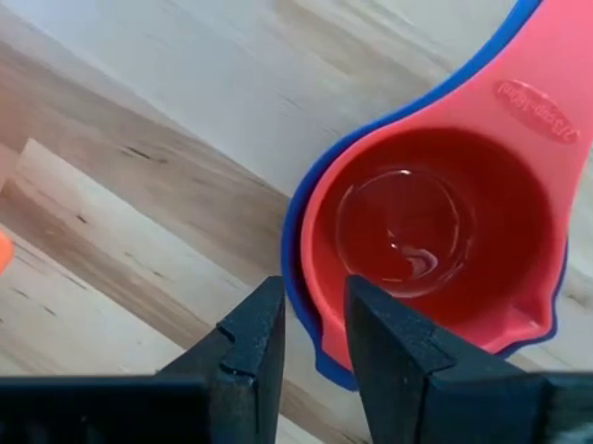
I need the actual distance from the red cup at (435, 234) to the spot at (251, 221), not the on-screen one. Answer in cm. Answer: 7.8 centimeters
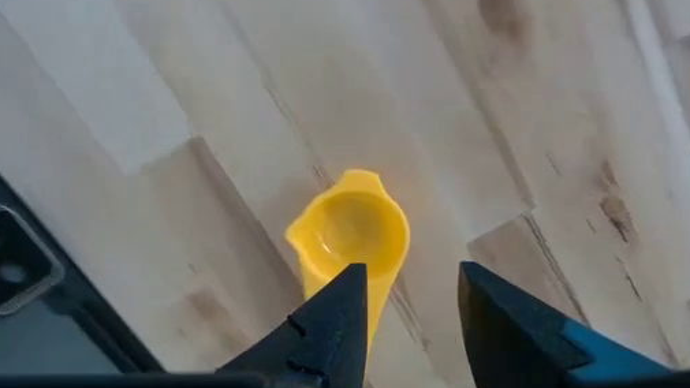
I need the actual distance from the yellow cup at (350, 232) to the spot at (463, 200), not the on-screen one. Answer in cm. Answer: 6.3 centimeters
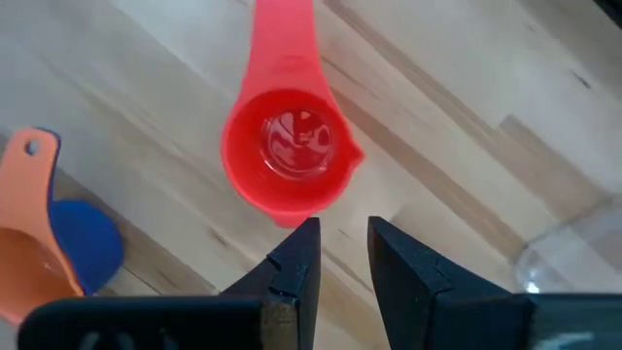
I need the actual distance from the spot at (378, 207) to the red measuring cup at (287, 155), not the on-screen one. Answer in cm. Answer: 7.6 centimeters
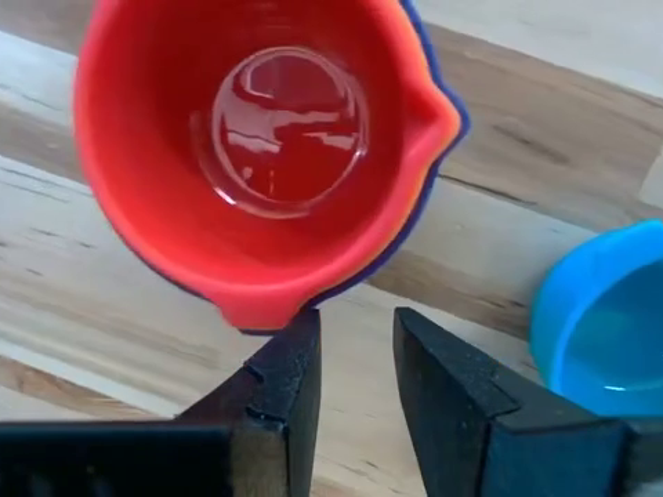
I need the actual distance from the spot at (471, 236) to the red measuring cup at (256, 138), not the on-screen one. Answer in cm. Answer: 7.9 centimeters
